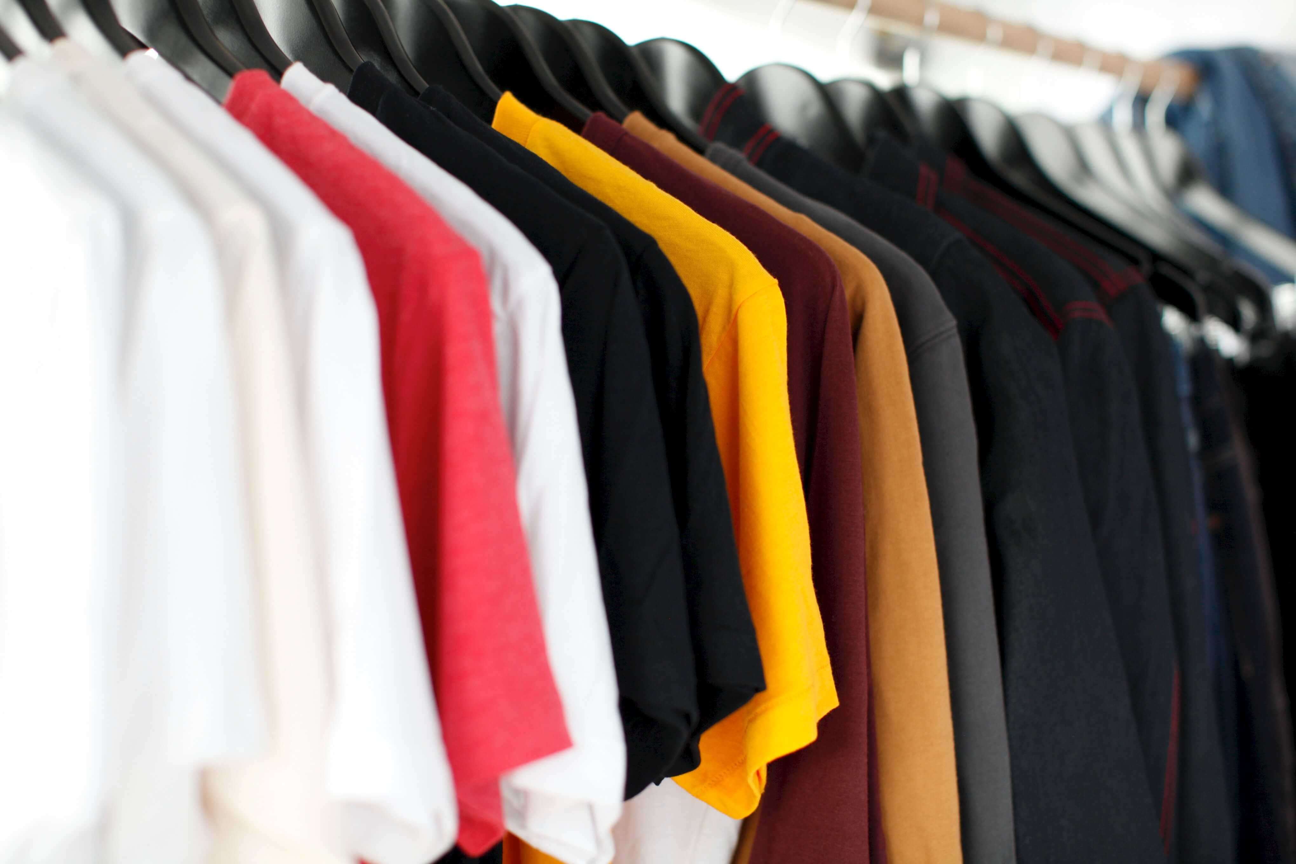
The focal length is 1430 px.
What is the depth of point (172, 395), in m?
0.55
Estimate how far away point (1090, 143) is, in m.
1.25
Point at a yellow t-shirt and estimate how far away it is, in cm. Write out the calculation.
Pixel: (744, 456)
Opposite edges: (568, 130), (801, 746)
Apparent size = sqrt((801 - 568)^2 + (746 - 130)^2) = 659 px
Actual size ≈ 32.8 cm
Distance = focal length * actual size / apparent size = 1430 * 32.8 / 659 = 71.2 cm
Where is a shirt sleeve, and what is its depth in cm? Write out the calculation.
Pixel: (467, 540)
Opposite edges: (430, 255), (503, 831)
Apparent size = sqrt((503 - 430)^2 + (831 - 255)^2) = 581 px
Actual size ≈ 24.2 cm
Distance = focal length * actual size / apparent size = 1430 * 24.2 / 581 = 59.6 cm
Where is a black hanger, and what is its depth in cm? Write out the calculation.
Pixel: (1137, 220)
Opposite edges: (1015, 122), (1269, 319)
Apparent size = sqrt((1269 - 1015)^2 + (319 - 122)^2) = 321 px
Actual size ≈ 25.6 cm
Distance = focal length * actual size / apparent size = 1430 * 25.6 / 321 = 114.0 cm
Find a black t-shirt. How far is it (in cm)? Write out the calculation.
Pixel: (603, 426)
Opposite edges: (364, 64), (691, 732)
Apparent size = sqrt((691 - 364)^2 + (732 - 64)^2) = 744 px
Actual size ≈ 34.7 cm
Distance = focal length * actual size / apparent size = 1430 * 34.7 / 744 = 66.7 cm
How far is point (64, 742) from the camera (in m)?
0.52
